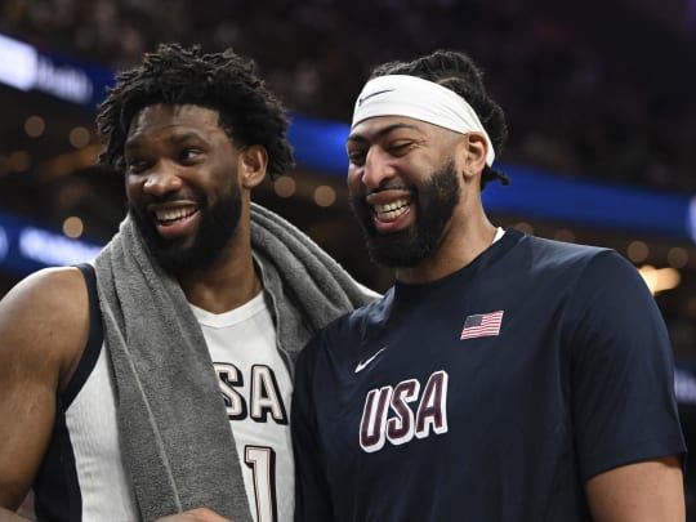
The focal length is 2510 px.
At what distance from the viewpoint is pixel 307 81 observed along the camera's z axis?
37.4 m

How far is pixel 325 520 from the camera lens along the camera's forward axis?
601 centimetres

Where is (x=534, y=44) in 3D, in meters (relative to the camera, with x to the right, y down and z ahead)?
(3.50, -4.07, 47.27)

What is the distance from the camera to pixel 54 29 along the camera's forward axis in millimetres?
32206

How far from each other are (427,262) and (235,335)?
1.92 ft

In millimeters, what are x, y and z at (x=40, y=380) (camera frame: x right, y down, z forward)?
(-682, 266, 5574)

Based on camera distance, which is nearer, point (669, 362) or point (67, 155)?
point (669, 362)

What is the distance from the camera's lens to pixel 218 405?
5876 mm

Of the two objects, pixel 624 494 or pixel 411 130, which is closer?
pixel 624 494

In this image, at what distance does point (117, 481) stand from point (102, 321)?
0.39 metres

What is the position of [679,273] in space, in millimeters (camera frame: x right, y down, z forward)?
(6752, 262, 51243)

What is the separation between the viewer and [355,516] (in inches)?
226

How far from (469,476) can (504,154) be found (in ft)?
116

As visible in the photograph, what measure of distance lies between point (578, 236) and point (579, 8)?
10604mm

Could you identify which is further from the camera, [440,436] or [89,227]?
[89,227]

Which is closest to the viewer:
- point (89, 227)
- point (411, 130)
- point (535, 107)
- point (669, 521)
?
point (669, 521)

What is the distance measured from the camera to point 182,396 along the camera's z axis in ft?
19.1

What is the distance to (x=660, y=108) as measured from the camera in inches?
2016

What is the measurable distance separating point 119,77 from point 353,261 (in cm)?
3864

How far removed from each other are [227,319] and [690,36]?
49.7 metres

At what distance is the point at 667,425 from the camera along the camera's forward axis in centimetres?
511

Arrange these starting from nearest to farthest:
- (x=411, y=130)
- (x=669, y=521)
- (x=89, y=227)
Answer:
(x=669, y=521)
(x=411, y=130)
(x=89, y=227)

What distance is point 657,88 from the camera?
54.0 meters
